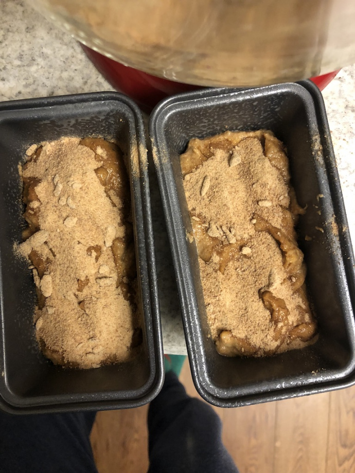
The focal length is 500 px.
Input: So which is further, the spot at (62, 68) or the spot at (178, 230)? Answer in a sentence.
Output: Comparing the spot at (62, 68) with the spot at (178, 230), the object at greater depth is the spot at (62, 68).
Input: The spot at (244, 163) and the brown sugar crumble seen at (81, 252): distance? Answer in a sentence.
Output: The direct distance between the spot at (244, 163) and the brown sugar crumble seen at (81, 252) works out to 14.2 centimeters.
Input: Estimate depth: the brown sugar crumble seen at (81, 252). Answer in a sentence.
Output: The camera depth at the brown sugar crumble seen at (81, 252) is 37.7 centimeters.
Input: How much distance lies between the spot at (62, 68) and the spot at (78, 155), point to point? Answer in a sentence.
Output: The distance of the spot at (62, 68) from the spot at (78, 155) is about 8.0 centimeters.
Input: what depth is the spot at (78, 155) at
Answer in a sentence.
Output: Relative to the camera, the spot at (78, 155) sits at a depth of 38.5 centimeters.
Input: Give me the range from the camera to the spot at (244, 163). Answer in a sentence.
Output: The spot at (244, 163) appears at a camera distance of 38.8 centimeters.
